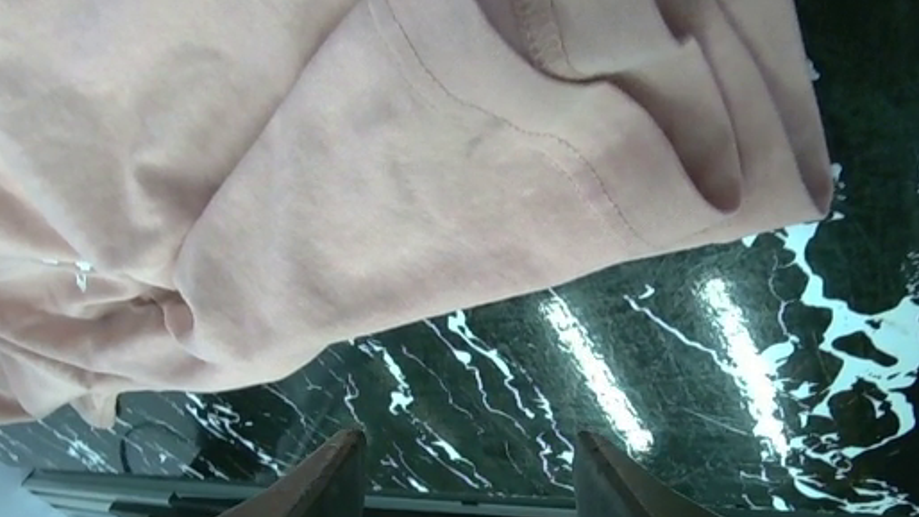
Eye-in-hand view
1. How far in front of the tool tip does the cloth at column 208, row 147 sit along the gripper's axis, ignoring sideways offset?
11.3 cm.
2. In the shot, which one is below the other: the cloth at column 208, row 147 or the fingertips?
The fingertips.
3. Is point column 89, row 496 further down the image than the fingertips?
Yes.
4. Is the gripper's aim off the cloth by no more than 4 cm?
No.
